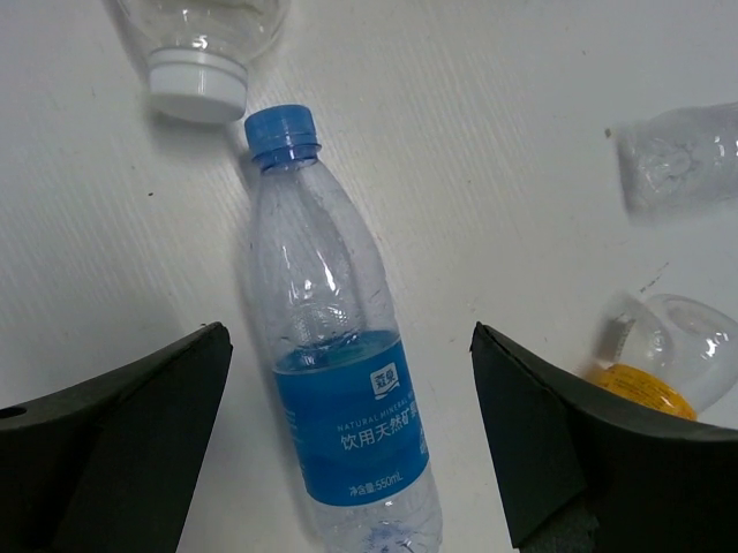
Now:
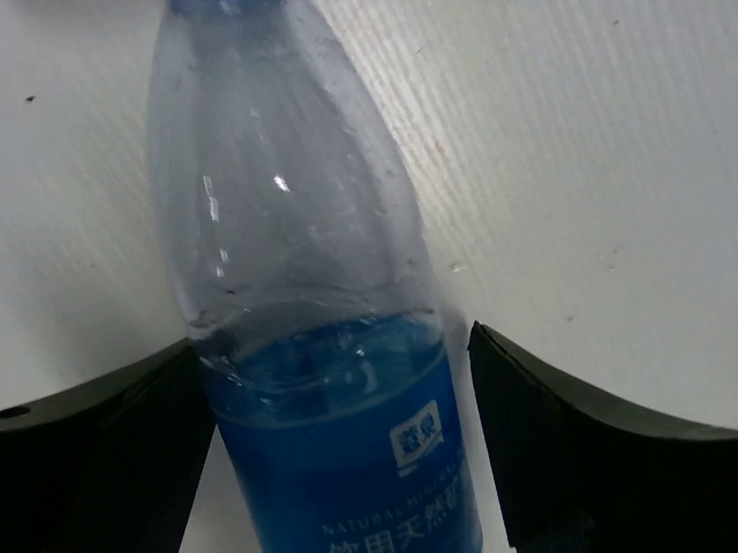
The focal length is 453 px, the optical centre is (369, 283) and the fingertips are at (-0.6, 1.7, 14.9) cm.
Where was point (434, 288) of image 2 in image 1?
[391, 308]
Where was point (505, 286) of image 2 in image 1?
[415, 317]
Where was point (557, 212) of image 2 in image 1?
[442, 277]
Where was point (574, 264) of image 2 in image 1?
[453, 306]
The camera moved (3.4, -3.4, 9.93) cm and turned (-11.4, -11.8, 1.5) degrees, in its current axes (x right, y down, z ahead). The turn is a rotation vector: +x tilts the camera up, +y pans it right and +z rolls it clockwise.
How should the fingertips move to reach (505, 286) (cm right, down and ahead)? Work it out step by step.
In image 1: (415, 317)
Lens distortion: small
Corrected for the turn = (415, 317) rotated by (11.4, 11.8, -1.5) degrees = (513, 223)
Disparity in y = 223 − 286 = -63 px
Pixels from centre = 223 − 283 = -60 px
Depth = (focal length × move down − pixels from centre × move ahead) ÷ disparity = (453 × (-3.4) − (-60) × 9.93) ÷ (-63) = (-1540.2 − (-595.8)) ÷ (-63) = -944.4 ÷ (-63) = 15.0 cm
Right of the camera = (x − centre x) × depth ÷ focal length = (505 − 369) × 15.0 ÷ 453 = 4.5 cm
Down from the camera = (y − centre y) × depth ÷ focal length = (286 − 283) × 15.0 ÷ 453 = 0.1 cm
Offset = (right, down, depth) − fingertips = (4.5, 0.1, 15.0) − (-0.6, 1.7, 14.9) = (5.1, -1.6, 0.1) cm
Between the fingers? no
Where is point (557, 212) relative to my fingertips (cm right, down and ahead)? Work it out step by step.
In image 1: (442, 277)
Lens distortion: small
Corrected for the turn = (442, 277) rotated by (11.4, 11.8, -1.5) degrees = (544, 179)
Disparity in y = 179 − 212 = -33 px
Pixels from centre = 179 − 283 = -104 px
Depth = (focal length × move down − pixels from centre × move ahead) ÷ disparity = (453 × (-3.4) − (-104) × 9.93) ÷ (-33) = (-1540.2 − (-1032.72)) ÷ (-33) = -507.48 ÷ (-33) = 15.4 cm
Right of the camera = (x − centre x) × depth ÷ focal length = (557 − 369) × 15.4 ÷ 453 = 6.4 cm
Down from the camera = (y − centre y) × depth ÷ focal length = (212 − 283) × 15.4 ÷ 453 = -2.4 cm
Offset = (right, down, depth) − fingertips = (6.4, -2.4, 15.4) − (-0.6, 1.7, 14.9) = (7.0, -4.1, 0.5) cm
Between the fingers? no
